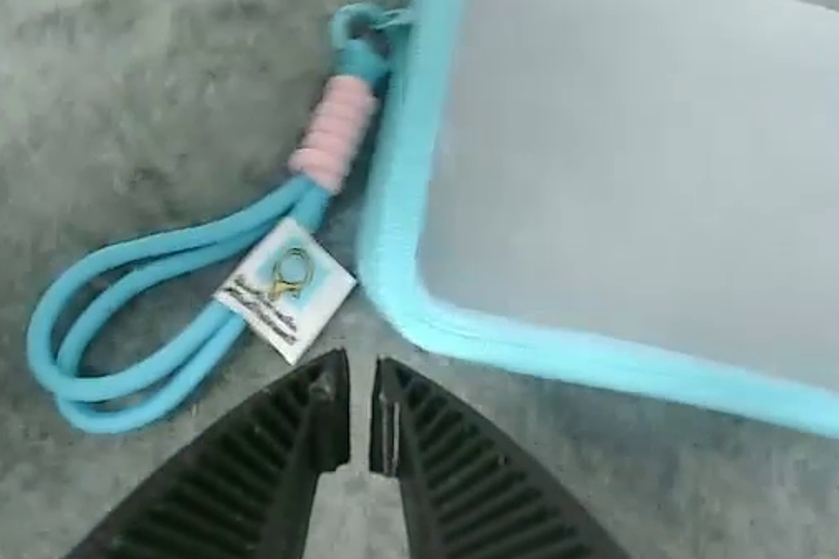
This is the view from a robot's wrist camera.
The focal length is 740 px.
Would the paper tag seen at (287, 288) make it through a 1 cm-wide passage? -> no
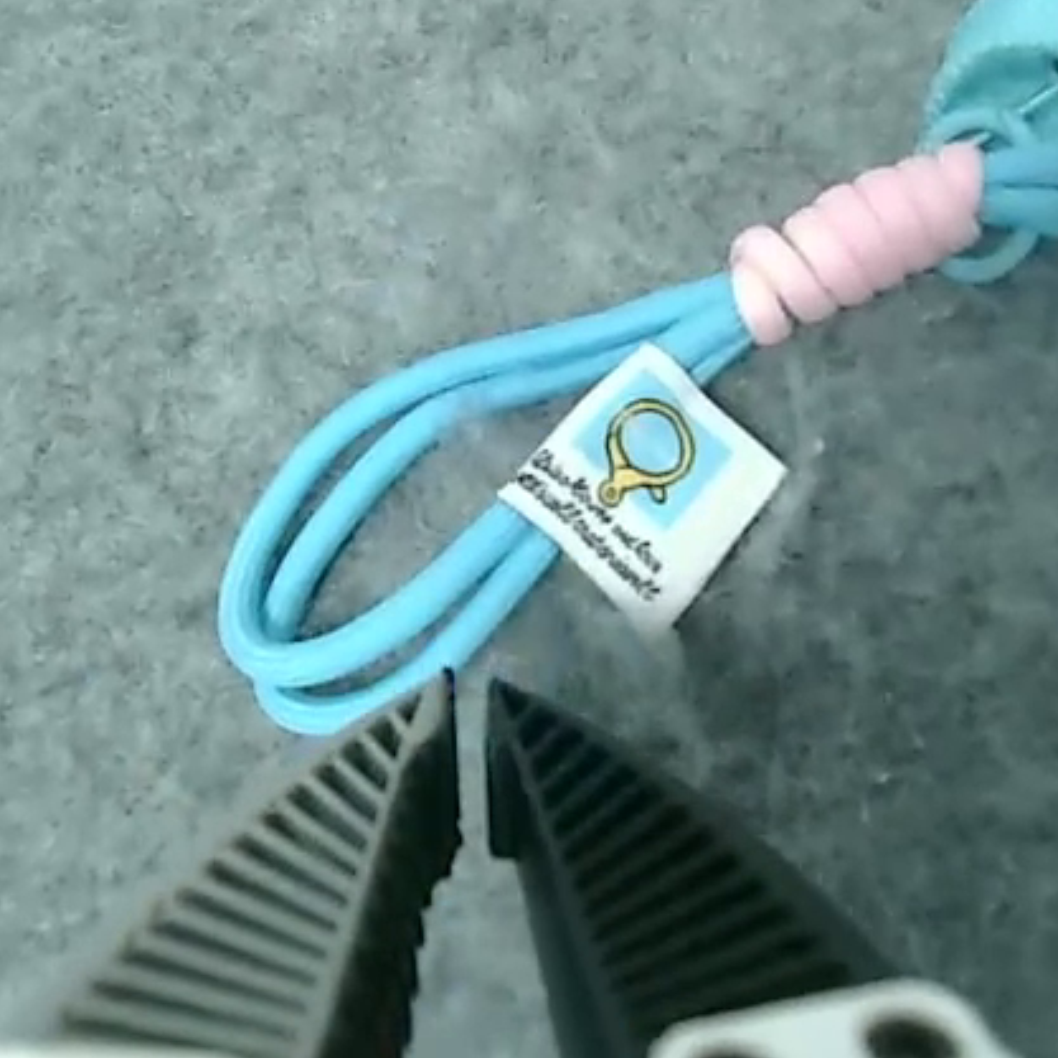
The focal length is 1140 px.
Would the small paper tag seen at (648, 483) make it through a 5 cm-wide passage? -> yes
